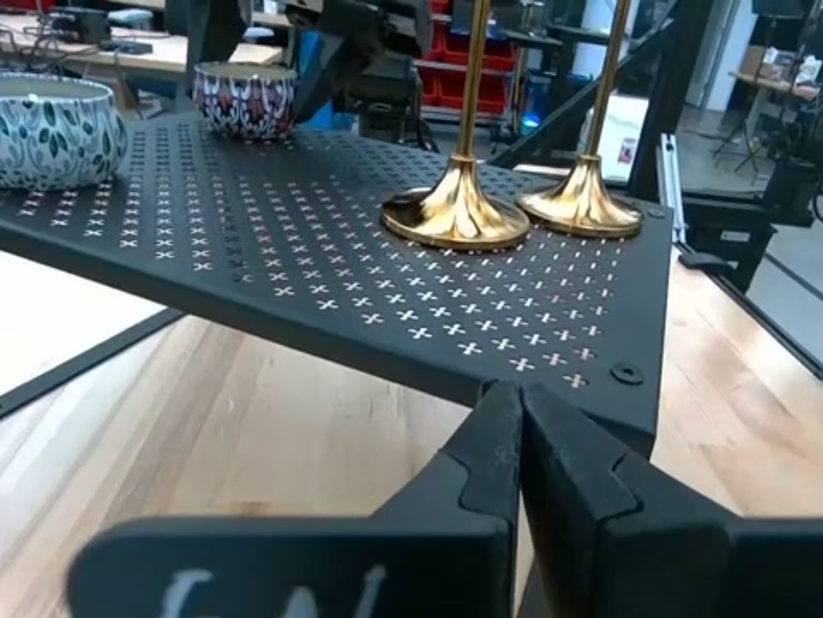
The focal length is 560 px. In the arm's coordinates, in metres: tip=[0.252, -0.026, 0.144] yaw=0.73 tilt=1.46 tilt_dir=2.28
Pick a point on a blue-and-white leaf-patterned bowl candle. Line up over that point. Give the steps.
Blue-and-white leaf-patterned bowl candle: pixel (30, 126)
Spot straight below the gripper: below the image
Error right in the image ≈ -0.181 m
Error up in the image ≈ 0.127 m
Image right, in the arm's axes = (cos(yaw), sin(yaw)) = (cos(0.73), sin(0.73)) = (0.745, 0.667)
Image up, in the arm's axes = (-sin(yaw), cos(yaw)) = (-0.667, 0.745)
Move = error right × image right + error up × image up = -0.181 × (0.745, 0.667) + 0.127 × (-0.667, 0.745) = (-0.220, -0.026) m
Goal = tip + move = (0.252, -0.026) + (-0.220, -0.026) = (0.032, -0.052) m
Distance to move = √((-0.220)² + (-0.026)²) = 0.222 m
Already lined up (within 0.02 m)? 0.222 ≥ 0.02, so no
